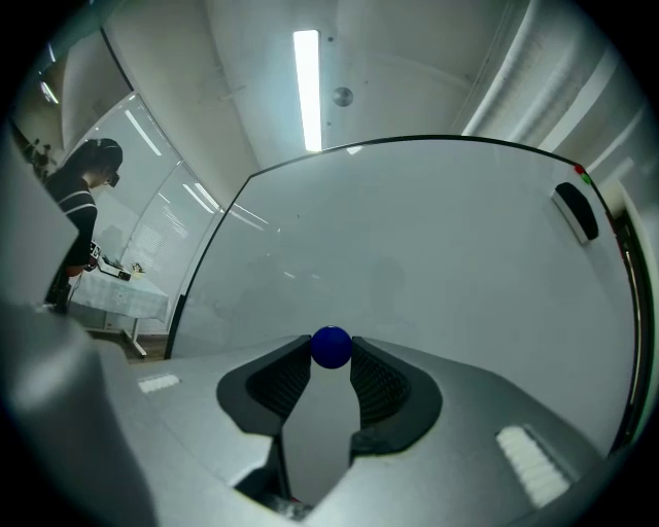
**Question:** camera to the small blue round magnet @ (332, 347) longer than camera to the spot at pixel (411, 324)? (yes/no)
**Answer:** No.

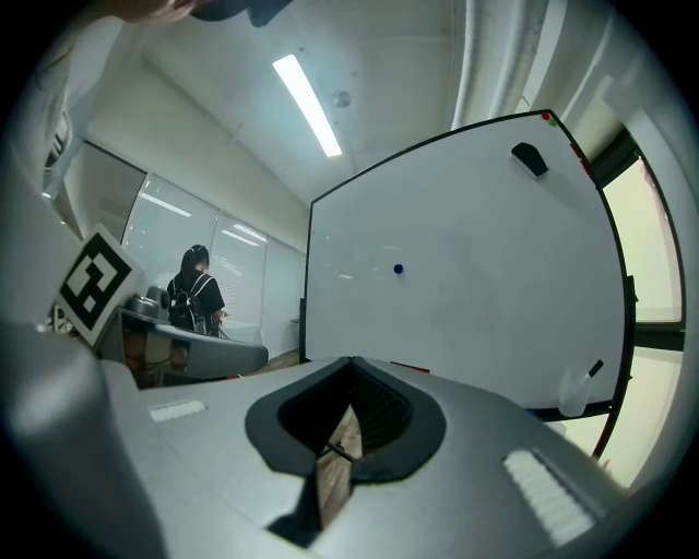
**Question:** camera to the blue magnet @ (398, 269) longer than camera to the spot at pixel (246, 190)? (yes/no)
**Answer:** No.

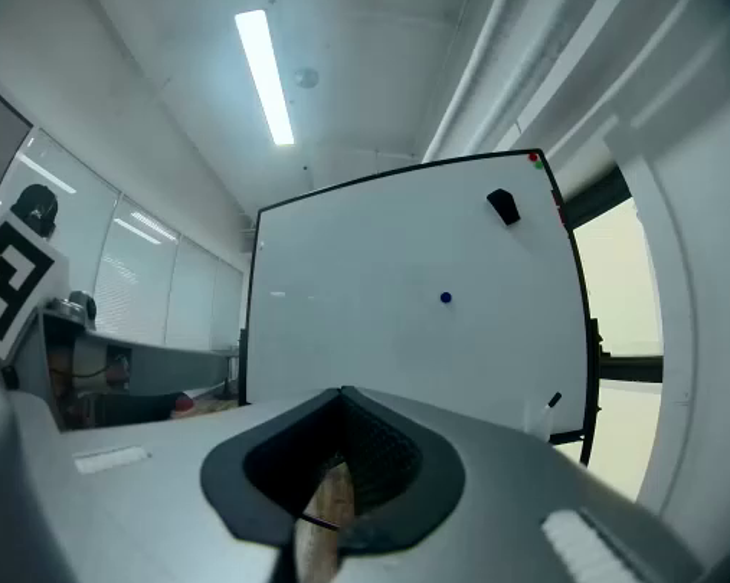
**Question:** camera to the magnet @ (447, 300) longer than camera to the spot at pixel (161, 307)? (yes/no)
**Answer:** No.

